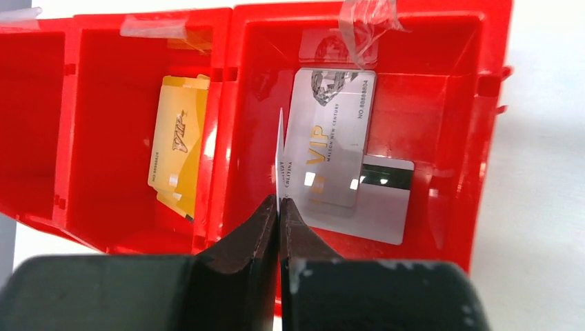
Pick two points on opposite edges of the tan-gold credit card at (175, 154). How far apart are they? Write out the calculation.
Real span ≈ 9.8 cm
Edges: (170, 196), (185, 77)
Span in the image = sqrt((185 - 170)^2 + (196 - 77)^2) = 120 px
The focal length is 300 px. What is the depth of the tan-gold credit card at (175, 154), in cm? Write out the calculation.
Depth = focal length * real span / span in the image = 300 * 9.8 / 120 = 24.5 cm
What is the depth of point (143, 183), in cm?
25.0
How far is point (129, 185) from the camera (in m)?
0.237
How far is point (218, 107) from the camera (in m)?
0.151
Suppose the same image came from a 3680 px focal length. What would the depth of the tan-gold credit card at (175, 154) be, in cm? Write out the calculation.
Depth = focal length * real span / span in the image = 3680 * 9.8 / 120 = 300.5 cm
